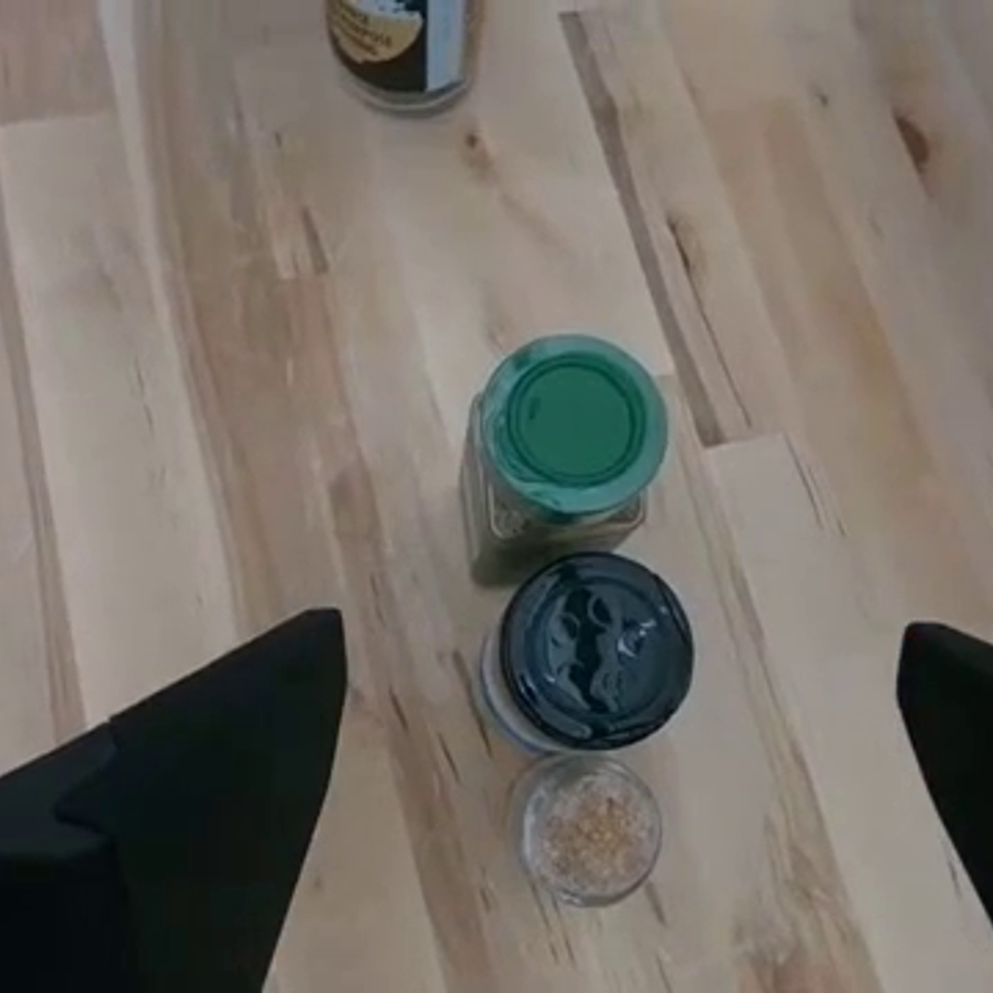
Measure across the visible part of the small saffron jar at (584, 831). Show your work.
True size: about 3.6 cm
Endpoints: (522, 831), (660, 831)
Apparent size = 660 - 522 = 138 px
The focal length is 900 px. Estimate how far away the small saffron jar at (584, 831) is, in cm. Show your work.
Distance = focal length * true size / apparent size = 900 * 3.6 / 138 = 23.5 cm
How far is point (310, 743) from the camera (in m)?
0.09
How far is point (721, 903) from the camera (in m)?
0.29
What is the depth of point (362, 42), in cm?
31.3
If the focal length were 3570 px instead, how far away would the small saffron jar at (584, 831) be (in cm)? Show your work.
Distance = focal length * true size / apparent size = 3570 * 3.6 / 138 = 93.1 cm
